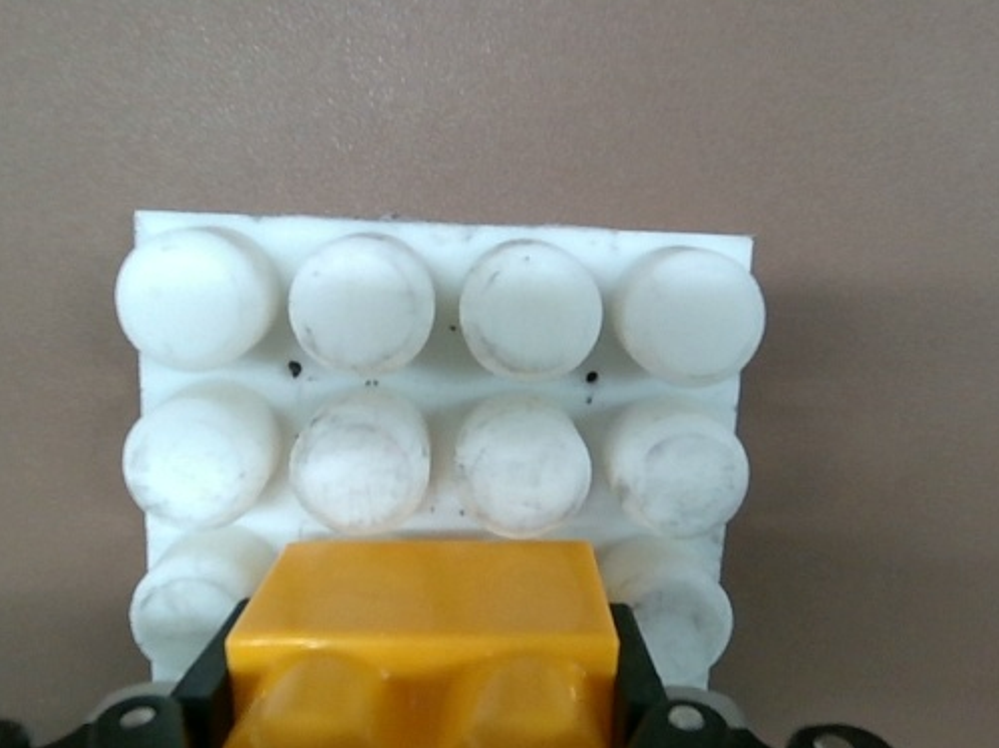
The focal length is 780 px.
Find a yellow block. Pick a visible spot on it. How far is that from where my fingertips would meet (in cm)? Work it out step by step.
Where the fingertips would meet: at (434, 637), depth ≈ 16.4 cm
Yellow block: at (412, 674), depth ≈ 12.1 cm
Ahead = object depth − fingertip depth = 12.1 − 16.4 = -4.3 cm
Right of the fingertips ≈ -0.1 cm
Down from the fingertips ≈ -1.1 cm
Straight-line distance = √(ahead² + right² + down²) = √((-4.3)² + (-0.1)² + (-1.1)²) = 4.4 cm
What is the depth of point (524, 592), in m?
0.137
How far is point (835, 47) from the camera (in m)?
0.160
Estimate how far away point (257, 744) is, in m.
0.108
